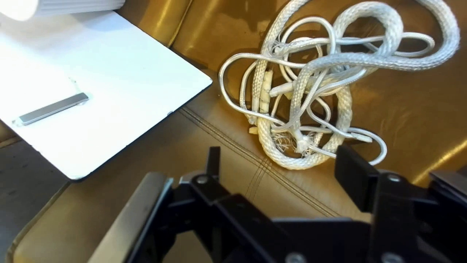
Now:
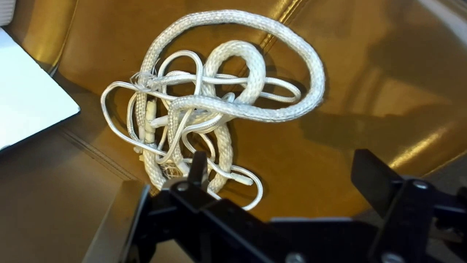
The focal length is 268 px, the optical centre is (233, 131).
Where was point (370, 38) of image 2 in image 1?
out of view
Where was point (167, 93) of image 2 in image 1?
[288, 61]
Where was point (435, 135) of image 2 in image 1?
out of view
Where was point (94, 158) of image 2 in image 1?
[209, 133]
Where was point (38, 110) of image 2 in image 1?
[182, 80]
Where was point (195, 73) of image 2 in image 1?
[319, 38]
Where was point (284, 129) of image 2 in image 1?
[407, 84]
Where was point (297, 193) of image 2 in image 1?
[415, 146]
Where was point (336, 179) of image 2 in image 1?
[458, 127]
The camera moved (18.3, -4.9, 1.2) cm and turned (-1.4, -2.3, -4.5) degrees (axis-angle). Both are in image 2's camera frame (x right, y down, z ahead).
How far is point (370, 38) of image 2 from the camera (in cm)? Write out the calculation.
Match in image 1: out of view, so can't triangulate
Estimated depth: about 27.1 cm
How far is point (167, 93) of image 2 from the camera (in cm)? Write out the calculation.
Match in image 1: (288, 61)
Lens distortion: small
Without the rotation = (288, 61) rotated by (1.4, 2.3, 4.5) degrees = (305, 58)
Disparity in x = 305 - 167 = 138 px
Pixels from centre = 305 - 233 = 72 px
Depth = (focal length * move right - pixels from centre * move ahead) / disparity = (268 * 18.3 - 72 * 1.2) / 138 = (4904.4 - 86.4) / 138 = 4818 / 138 = 34.9 cm
